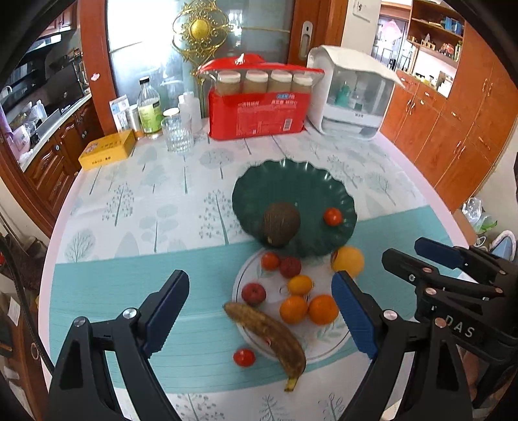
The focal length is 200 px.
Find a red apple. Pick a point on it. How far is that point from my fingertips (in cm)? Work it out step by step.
Where the fingertips would meet: pixel (257, 271), depth ~ 13.1 cm
Red apple: pixel (253, 293), depth ~ 25.8 cm
Forward = object depth - fingertip depth = 25.8 - 13.1 = 12.7 cm
Right of the fingertips ~ -0.5 cm
Down from the fingertips ~ 6.6 cm
Straight-line distance = sqrt(forward**2 + right**2 + down**2) = sqrt(12.7**2 + (-0.5)**2 + 6.6**2) = 14.3 cm
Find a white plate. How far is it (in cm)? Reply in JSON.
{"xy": [327, 347], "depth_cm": 23.6}
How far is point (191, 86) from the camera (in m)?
0.536
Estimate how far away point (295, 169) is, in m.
0.433
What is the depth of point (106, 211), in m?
0.350
